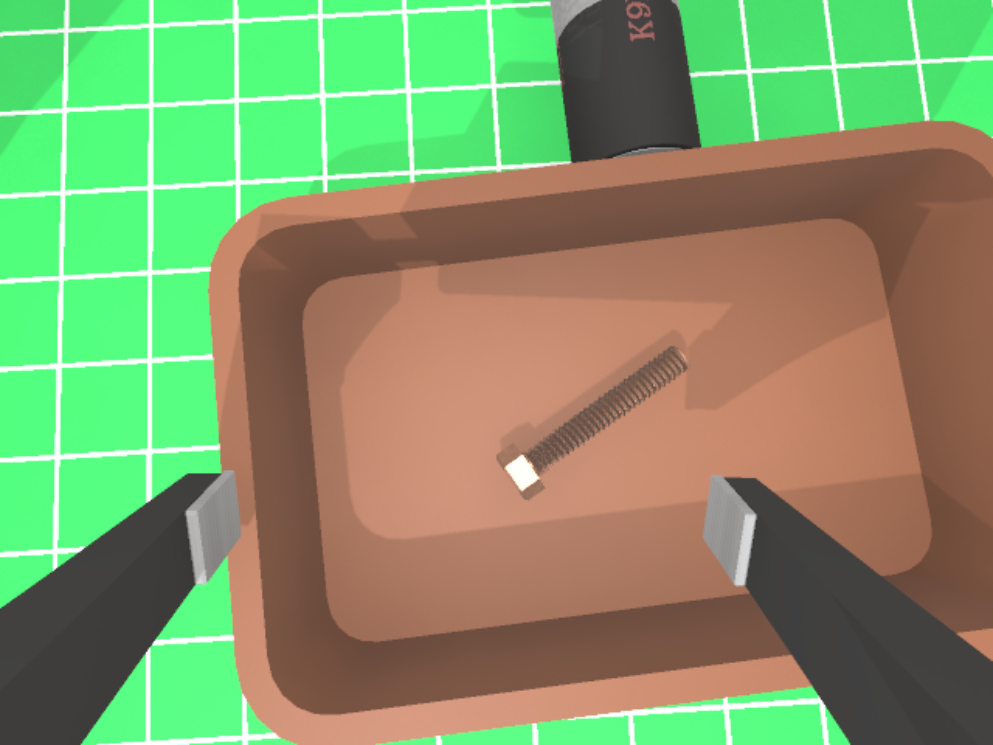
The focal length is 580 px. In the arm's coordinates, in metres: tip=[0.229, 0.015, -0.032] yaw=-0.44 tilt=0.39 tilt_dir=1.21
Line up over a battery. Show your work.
Battery: pixel (624, 78)
Spot straight below the gripper: (481, 485)
Offset right in the image ≈ 0.034 m
Offset up in the image ≈ 0.099 m
Image right, in the arm's axes = (cos(yaw), sin(yaw)) = (cos(-0.44), sin(-0.44)) = (0.905, -0.426)
Image up, in the arm's axes = (-sin(yaw), cos(yaw)) = (0.426, 0.905)
Move = offset right * image right + offset up * image up = 0.034 * (0.905, -0.426) + 0.099 * (0.426, 0.905) = (0.073, 0.075) m
New position = tip + move = (0.229, 0.015) + (0.073, 0.075) = (0.302, 0.090) m
Distance to move = sqrt(0.073^2 + 0.075^2) = 0.105 m
Lined up already (within 0.02 m)? 0.105 >= 0.02, so no
